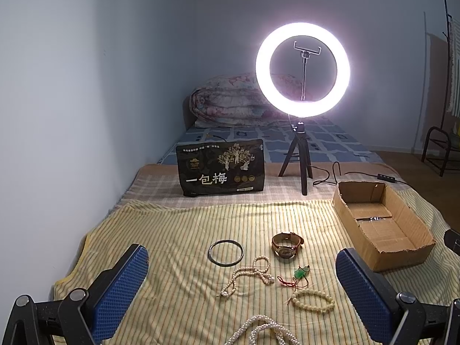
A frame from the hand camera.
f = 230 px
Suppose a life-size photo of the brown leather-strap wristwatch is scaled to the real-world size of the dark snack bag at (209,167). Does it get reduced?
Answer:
no
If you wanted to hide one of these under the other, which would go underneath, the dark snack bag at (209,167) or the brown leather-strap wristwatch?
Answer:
the brown leather-strap wristwatch
